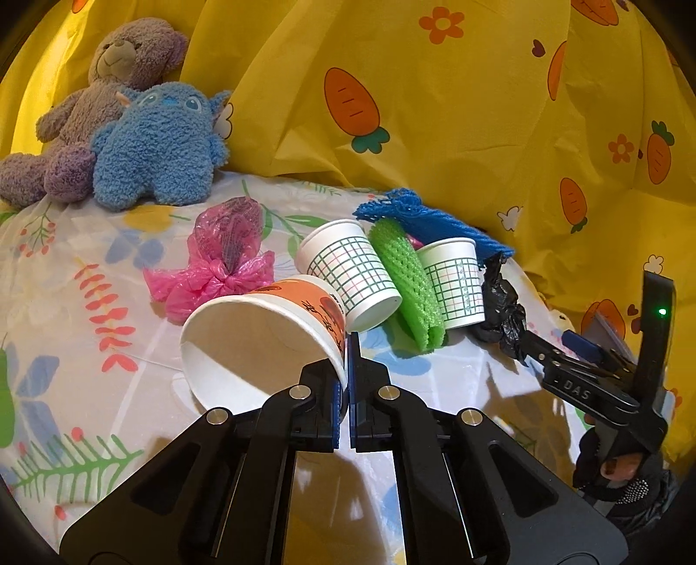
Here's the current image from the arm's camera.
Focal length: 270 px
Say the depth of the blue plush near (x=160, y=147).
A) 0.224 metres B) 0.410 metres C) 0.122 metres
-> A) 0.224 metres
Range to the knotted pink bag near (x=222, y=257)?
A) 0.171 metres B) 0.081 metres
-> A) 0.171 metres
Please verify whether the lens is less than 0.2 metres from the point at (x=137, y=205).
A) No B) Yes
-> A) No
